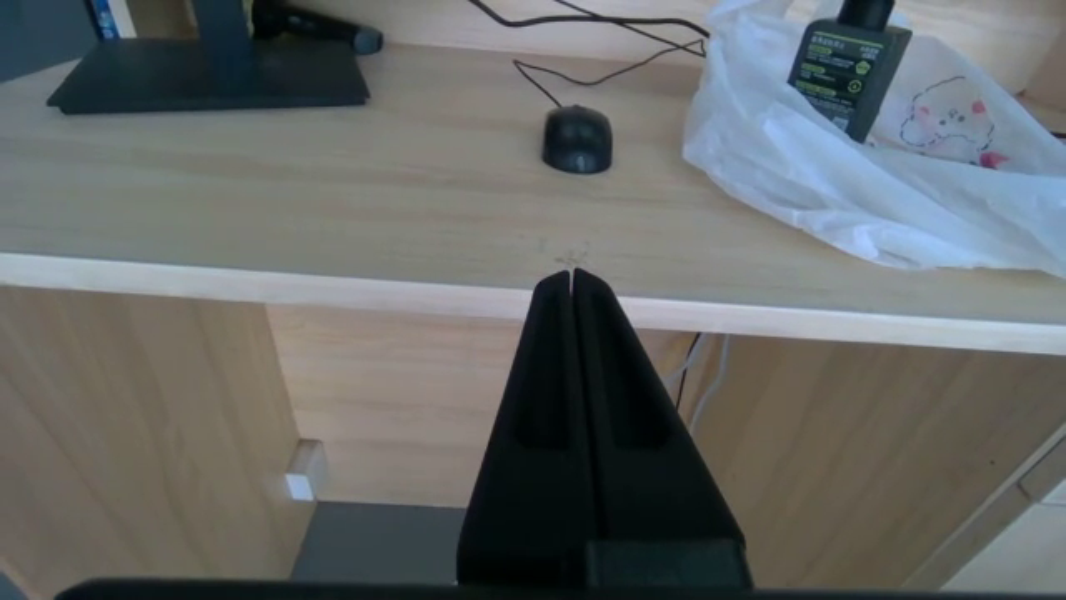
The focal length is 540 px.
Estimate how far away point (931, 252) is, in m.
0.308
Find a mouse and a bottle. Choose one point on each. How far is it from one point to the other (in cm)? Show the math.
Mouse: pixel (578, 140), depth ≈ 40.3 cm
Bottle: pixel (853, 49), depth ≈ 38.6 cm
Gap across the image ≈ 20.9 cm
Depth gap = 40.3 − 38.6 = 1.7 cm
Total distance = √(gap across the image² + depth gap²) = √(20.9² + 1.7²) = 21.0 cm
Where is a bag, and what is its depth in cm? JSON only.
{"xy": [941, 197], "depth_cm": 29.7}
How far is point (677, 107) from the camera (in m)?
0.548
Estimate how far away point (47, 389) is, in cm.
49.9
